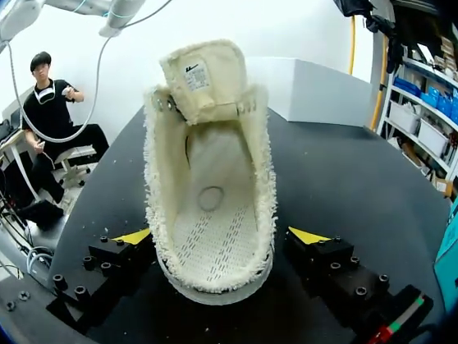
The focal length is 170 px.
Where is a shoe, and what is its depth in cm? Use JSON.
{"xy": [209, 174], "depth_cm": 17.8}
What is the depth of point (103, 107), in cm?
133.5
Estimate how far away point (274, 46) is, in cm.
124.0
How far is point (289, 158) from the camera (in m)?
0.228
